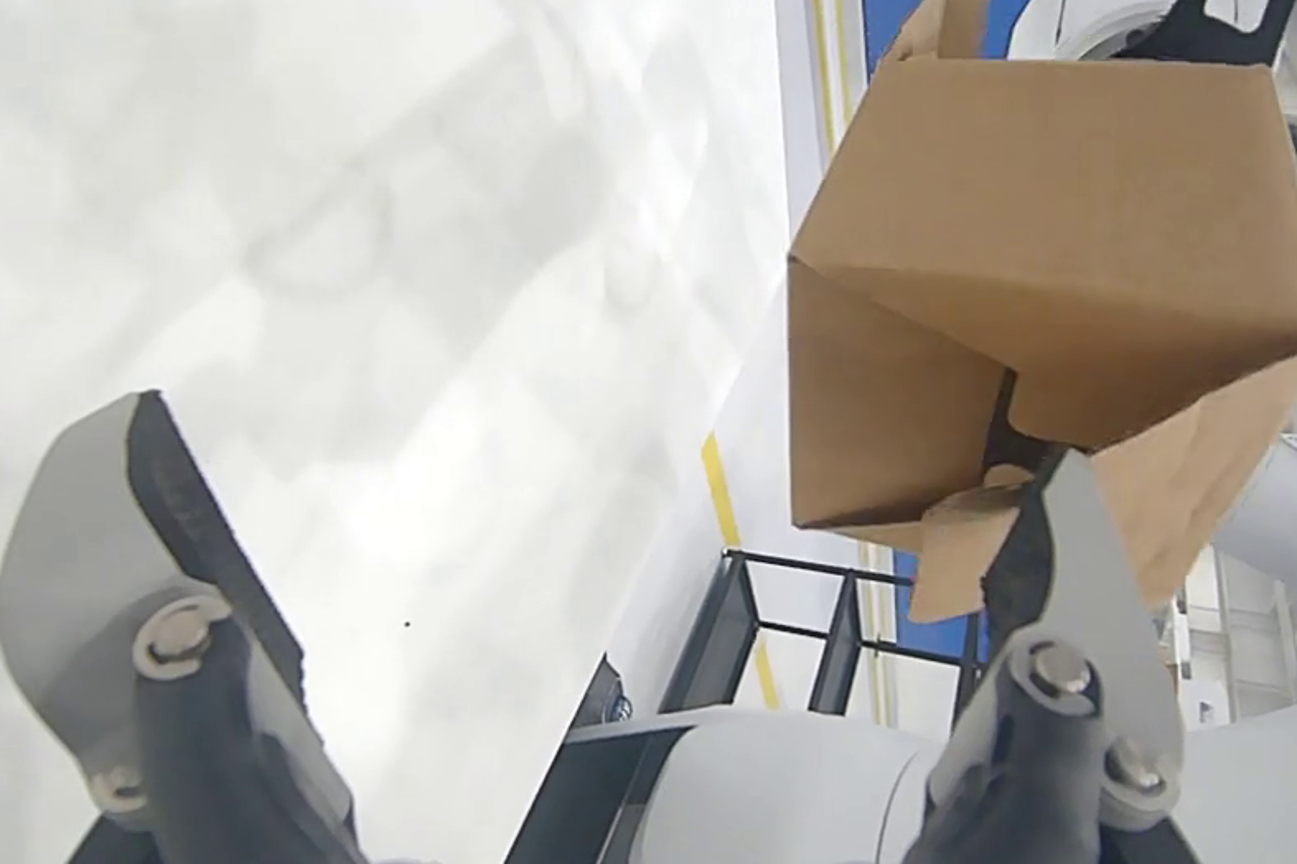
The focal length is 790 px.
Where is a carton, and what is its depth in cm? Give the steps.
Location: (1085, 256)
Edges: (809, 212), (1278, 432)
Size in the image = sqrt((1278 - 809)^2 + (432 - 212)^2) = 518 px
Actual size: about 8.6 cm
Depth = focal length * actual size / size in the image = 790 * 8.6 / 518 = 13.1 cm
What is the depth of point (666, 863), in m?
0.567
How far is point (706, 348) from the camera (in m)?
0.592
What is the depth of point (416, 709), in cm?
31.9
